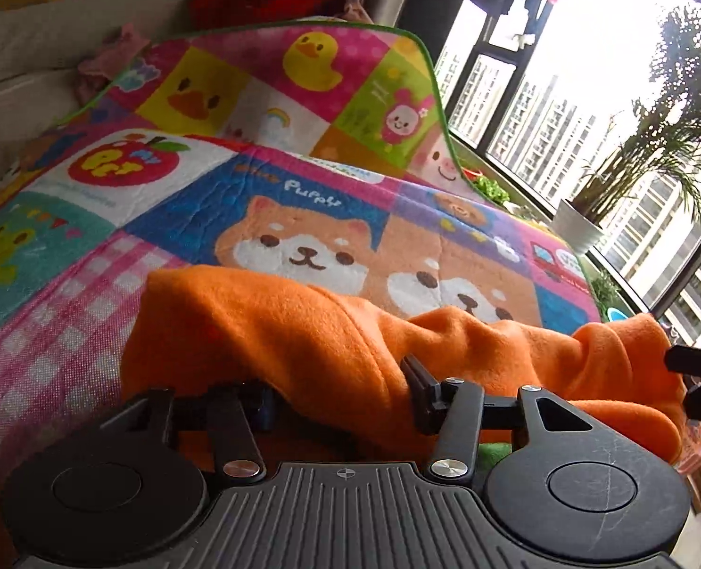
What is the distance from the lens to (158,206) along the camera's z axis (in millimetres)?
271

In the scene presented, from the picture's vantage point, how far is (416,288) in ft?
1.011

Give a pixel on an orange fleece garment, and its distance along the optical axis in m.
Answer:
(269, 329), 0.116 m

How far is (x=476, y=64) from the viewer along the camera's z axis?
2802mm

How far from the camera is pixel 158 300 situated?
4.48 inches

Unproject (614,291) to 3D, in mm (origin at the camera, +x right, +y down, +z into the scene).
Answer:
(1517, 43, 1608)

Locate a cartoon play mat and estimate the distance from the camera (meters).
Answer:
(296,196), 0.356 meters

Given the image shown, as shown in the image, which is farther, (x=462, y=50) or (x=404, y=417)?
(x=462, y=50)

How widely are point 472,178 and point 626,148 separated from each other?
126.4cm

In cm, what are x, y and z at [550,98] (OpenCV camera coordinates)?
(157.9, -145.0, 215.8)

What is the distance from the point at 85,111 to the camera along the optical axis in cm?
52.1

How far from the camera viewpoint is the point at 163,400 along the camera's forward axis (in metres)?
0.082

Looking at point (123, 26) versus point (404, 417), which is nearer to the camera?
point (404, 417)

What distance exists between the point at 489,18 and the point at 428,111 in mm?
3087

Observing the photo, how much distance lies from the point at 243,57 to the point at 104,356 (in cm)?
65.1

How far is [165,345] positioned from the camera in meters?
0.113

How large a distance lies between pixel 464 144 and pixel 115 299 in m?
3.287

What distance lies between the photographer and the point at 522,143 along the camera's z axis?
8.156ft

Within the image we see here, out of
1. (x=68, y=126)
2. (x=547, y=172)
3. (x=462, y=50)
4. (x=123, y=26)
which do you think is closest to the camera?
(x=68, y=126)
